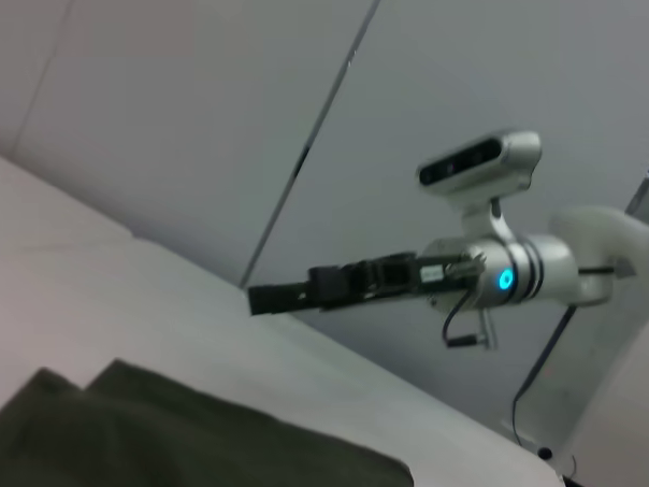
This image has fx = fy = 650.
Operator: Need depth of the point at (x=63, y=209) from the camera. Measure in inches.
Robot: I'd say 33 inches.
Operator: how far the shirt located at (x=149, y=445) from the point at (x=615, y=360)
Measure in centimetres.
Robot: It comes to 190 centimetres.
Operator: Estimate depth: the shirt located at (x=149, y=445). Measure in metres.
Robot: Somewhere near 0.42 metres.
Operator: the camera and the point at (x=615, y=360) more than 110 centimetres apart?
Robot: yes
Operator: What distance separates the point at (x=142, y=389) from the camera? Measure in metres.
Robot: 0.48 metres, roughly.
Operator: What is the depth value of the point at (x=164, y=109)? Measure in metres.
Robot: Somewhere near 0.90 metres.
